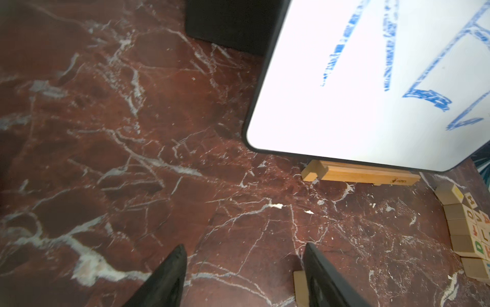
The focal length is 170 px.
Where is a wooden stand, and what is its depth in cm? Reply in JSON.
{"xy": [322, 170], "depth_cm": 21.8}
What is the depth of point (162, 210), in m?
0.184
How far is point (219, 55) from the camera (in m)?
0.300
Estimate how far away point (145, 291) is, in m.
0.064
